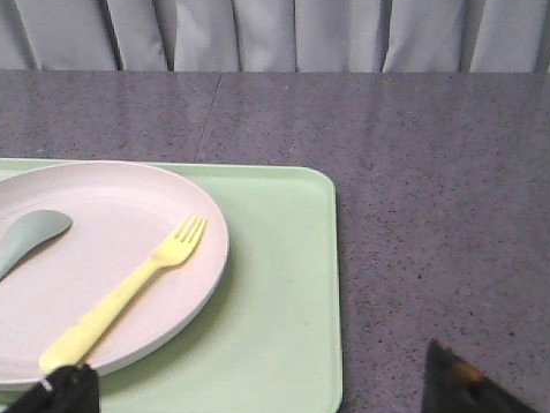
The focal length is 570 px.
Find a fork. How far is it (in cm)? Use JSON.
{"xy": [73, 345], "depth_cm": 35.3}
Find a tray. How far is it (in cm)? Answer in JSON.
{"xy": [250, 374], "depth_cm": 33.9}
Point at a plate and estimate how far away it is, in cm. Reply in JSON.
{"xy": [122, 204], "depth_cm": 47.2}
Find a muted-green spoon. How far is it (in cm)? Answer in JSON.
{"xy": [39, 225], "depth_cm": 43.1}
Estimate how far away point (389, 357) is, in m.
0.349
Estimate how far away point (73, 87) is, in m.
0.673
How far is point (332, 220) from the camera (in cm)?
44.5
